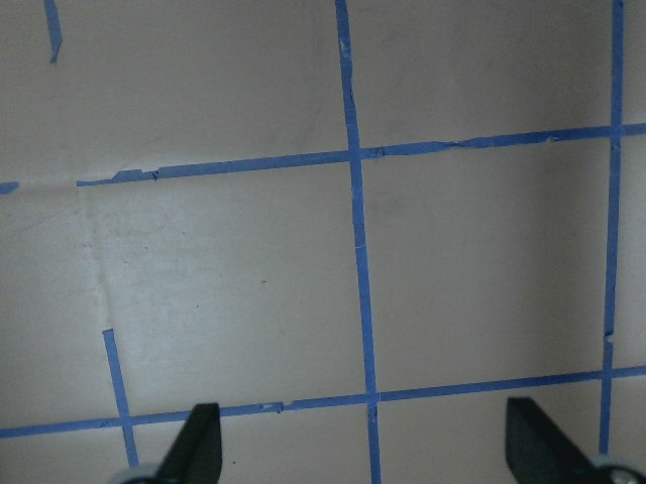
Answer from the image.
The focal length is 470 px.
[request] Is the spot at pixel (x=427, y=345) in excess of 90 cm from the lens?
[reply] No
[request] Estimate how far from the lens the spot at pixel (x=518, y=208) is. [centimeters]
[reply] 43.7
[request] Can you estimate how far the spot at pixel (x=427, y=345) is from the spot at pixel (x=42, y=339), in centimeters?
[reply] 37.2
[request] distance from camera to the spot at pixel (x=42, y=339), in centimeters?
[reply] 44.9
[request] Estimate depth: the spot at pixel (x=417, y=143). [centimeters]
[reply] 42.3
